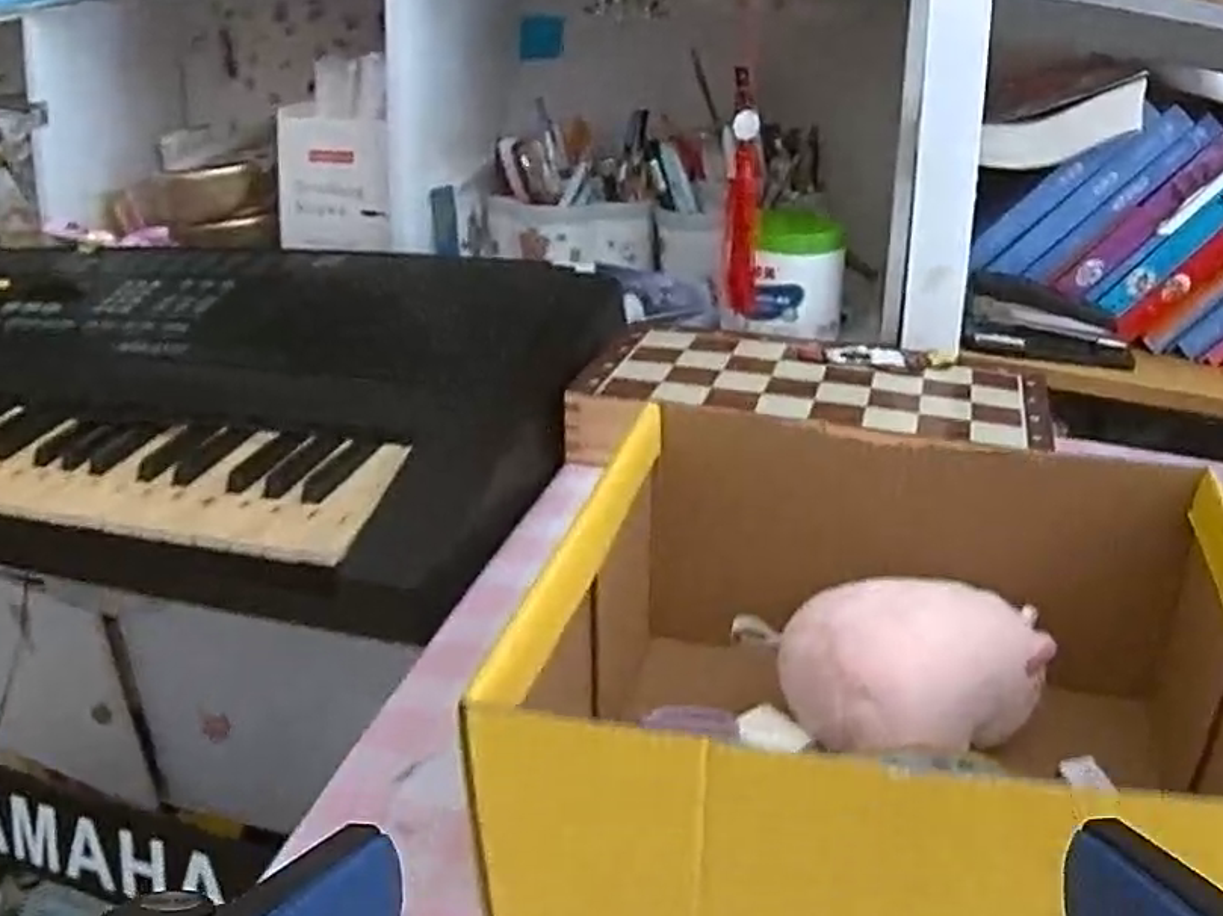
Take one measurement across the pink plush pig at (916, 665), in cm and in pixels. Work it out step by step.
Physical size: about 10.5 cm
Opposite edges: (778, 662), (1044, 669)
Apparent size = sqrt((1044 - 778)^2 + (669 - 662)^2) = 266 px
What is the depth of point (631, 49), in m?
0.96
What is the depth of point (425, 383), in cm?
67.0
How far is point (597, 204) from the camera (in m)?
0.89
